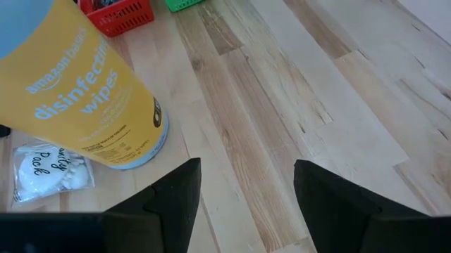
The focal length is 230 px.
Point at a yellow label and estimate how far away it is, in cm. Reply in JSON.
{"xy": [77, 101], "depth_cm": 17.3}
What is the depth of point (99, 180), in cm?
29.3
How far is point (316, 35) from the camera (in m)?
0.325
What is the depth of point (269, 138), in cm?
27.4
